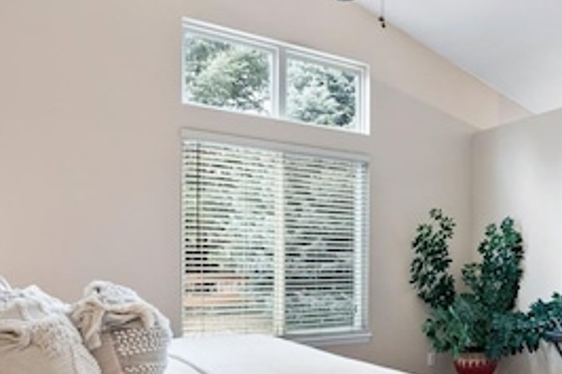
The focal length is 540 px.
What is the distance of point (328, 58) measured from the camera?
475 centimetres

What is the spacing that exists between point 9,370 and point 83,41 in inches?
109

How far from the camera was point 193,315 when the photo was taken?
4.02 meters

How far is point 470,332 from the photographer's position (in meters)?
4.12

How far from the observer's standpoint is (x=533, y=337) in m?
3.89

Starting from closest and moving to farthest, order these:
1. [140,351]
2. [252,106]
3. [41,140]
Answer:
[140,351] → [41,140] → [252,106]

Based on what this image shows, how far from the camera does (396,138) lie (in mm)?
4824

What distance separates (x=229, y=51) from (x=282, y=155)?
0.86 m

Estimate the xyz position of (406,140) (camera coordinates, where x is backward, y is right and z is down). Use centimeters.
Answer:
(-486, 118, -40)

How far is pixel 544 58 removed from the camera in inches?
173

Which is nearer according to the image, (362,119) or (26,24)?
(26,24)

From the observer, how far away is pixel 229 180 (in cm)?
425

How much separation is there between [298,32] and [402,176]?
145cm

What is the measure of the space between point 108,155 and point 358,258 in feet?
6.69

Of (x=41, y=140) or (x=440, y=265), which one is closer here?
(x=41, y=140)

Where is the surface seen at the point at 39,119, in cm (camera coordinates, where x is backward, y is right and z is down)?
(-378, -140, -36)

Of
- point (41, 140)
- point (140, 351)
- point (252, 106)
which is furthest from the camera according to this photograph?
point (252, 106)

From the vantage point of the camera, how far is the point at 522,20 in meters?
4.11

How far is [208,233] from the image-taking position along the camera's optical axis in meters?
4.14

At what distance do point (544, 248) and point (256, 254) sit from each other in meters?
2.38

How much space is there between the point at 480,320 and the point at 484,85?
94.7 inches

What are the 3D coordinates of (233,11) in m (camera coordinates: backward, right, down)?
(-4.44, -0.28, -1.26)
